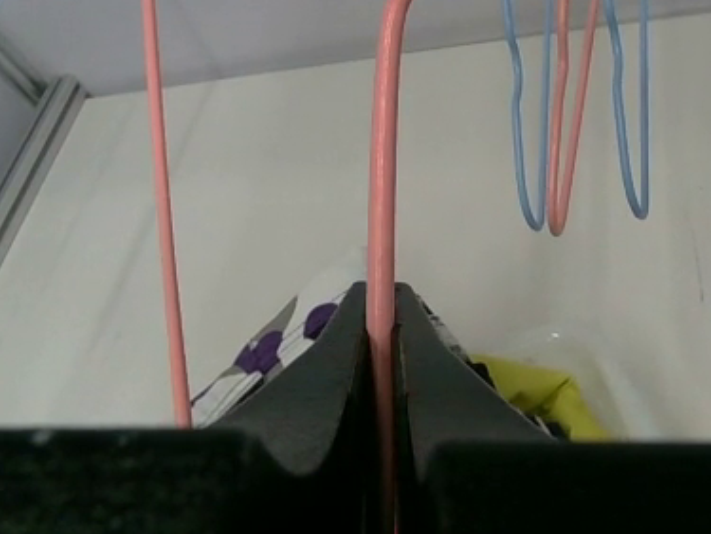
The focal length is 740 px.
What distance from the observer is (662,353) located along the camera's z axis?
0.56m

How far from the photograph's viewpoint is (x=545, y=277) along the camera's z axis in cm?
63.0

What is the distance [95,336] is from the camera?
2.646 ft

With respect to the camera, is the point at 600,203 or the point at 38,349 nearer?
the point at 600,203

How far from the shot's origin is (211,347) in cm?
73.5

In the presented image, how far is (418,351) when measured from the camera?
0.10 metres

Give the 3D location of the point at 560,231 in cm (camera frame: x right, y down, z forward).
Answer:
(17.6, -3.0, 62.9)

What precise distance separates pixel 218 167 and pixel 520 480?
87.3 cm

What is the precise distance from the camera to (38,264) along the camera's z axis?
0.91 m

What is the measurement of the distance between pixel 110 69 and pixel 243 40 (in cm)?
22.6

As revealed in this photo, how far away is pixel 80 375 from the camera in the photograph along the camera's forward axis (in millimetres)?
784

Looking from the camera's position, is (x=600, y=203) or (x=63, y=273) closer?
(x=600, y=203)

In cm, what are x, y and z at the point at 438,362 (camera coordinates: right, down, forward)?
(1.1, 1.3, 10.1)

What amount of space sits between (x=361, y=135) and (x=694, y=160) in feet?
1.14

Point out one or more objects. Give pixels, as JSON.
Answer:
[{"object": "bare pink hanger", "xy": [383, 127]}]

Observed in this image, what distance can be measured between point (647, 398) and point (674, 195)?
18.7 cm

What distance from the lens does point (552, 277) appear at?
628 mm

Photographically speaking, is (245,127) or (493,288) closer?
(493,288)
